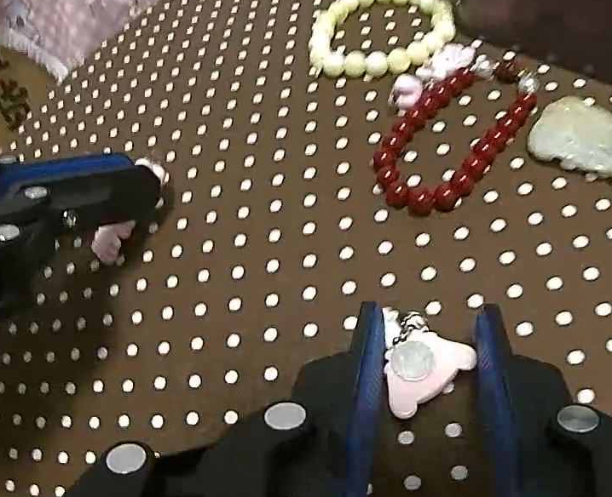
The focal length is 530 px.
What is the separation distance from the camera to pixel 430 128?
0.18 metres

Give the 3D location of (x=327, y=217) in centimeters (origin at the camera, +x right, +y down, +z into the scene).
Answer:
(0.7, -1.0, 17.2)

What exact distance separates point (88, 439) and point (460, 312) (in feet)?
0.40

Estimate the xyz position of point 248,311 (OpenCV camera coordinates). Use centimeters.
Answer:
(-1.8, 1.9, 16.0)

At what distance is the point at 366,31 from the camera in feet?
0.75

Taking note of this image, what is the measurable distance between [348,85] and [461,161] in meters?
0.06

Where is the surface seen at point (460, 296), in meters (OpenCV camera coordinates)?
(0.043, 0.014, 0.145)

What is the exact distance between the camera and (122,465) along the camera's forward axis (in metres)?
0.07

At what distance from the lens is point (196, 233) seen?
18.2 centimetres

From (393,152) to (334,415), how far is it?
116 millimetres

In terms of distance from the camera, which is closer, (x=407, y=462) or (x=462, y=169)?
(x=407, y=462)

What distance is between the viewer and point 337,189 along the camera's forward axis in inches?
7.00

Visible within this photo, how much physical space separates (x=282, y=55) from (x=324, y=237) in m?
0.10

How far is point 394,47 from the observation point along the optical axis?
0.21m

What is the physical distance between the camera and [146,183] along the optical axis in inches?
6.68

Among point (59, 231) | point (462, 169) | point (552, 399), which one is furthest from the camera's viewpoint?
point (462, 169)

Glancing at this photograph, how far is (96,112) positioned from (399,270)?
0.571 feet

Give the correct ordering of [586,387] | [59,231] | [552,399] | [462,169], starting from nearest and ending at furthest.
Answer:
[552,399]
[586,387]
[59,231]
[462,169]

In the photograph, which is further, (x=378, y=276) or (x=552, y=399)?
(x=378, y=276)

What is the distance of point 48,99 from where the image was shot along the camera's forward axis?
0.865ft

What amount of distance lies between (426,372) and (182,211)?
10.7 centimetres

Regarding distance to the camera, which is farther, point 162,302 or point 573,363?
point 162,302

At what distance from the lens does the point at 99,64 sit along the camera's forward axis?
0.880 feet
